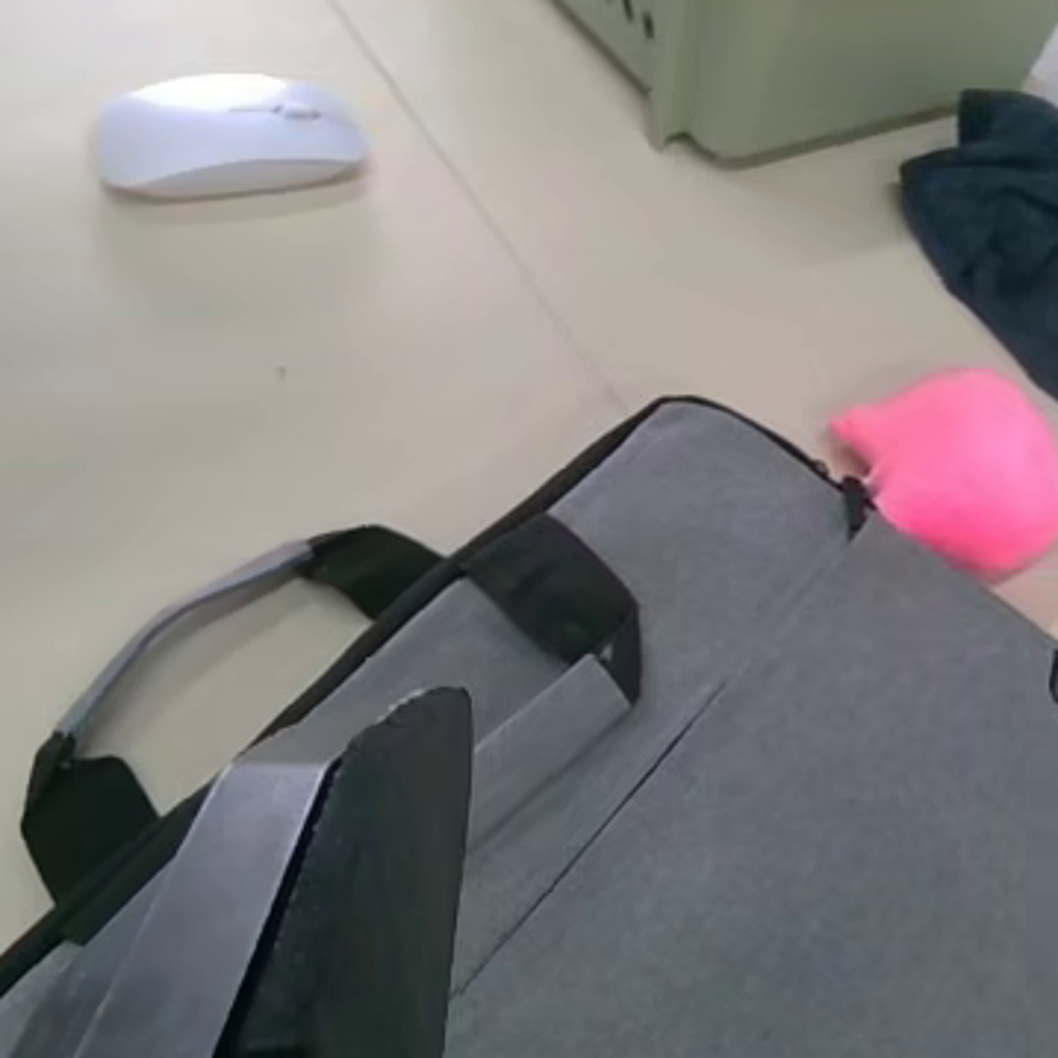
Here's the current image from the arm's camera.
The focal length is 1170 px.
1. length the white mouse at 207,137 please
close to 10.6cm
